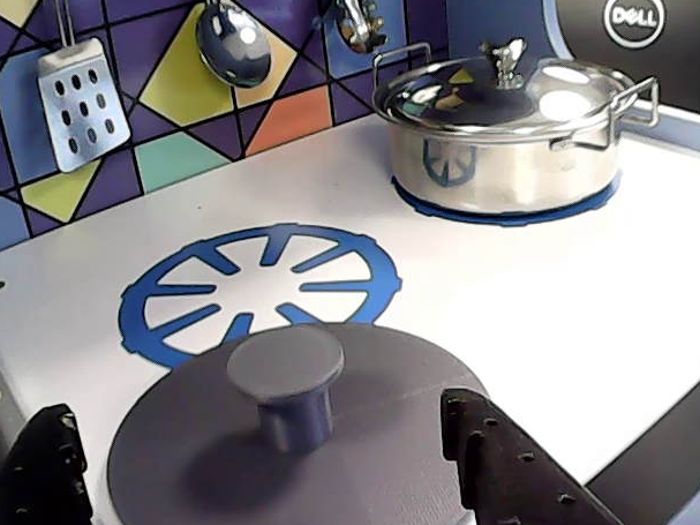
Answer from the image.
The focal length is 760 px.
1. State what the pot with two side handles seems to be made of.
Shiny metal, likely stainless steel
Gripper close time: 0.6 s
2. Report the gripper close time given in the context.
0.6 s
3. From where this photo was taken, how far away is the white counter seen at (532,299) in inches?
Looking through the camera, the white counter seen at (532,299) is about 9.4 inches away.
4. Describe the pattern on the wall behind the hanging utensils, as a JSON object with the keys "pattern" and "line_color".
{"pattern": "multicolored geometric mosaic", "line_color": "black"}
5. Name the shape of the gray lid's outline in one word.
Round
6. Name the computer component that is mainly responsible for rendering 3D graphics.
The graphics processing unit (GPU)
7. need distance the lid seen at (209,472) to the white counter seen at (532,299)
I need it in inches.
In the real scene, the lid seen at (209,472) and the white counter seen at (532,299) are separated by 4.6 inches, point to point.
